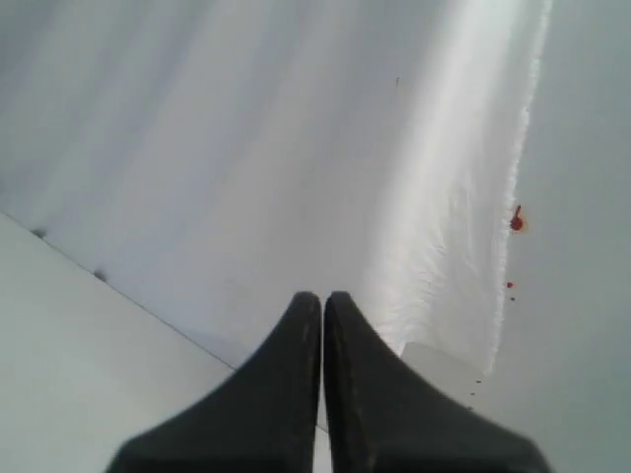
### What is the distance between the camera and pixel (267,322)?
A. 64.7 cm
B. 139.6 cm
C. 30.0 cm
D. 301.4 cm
A

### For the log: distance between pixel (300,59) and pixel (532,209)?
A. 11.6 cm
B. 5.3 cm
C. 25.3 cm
C

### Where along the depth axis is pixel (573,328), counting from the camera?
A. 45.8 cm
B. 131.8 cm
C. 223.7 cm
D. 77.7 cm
A

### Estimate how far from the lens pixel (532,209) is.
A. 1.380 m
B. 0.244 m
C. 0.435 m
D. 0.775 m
C

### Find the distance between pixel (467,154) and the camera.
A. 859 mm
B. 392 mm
B

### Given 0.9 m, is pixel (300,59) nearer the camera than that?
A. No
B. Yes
B

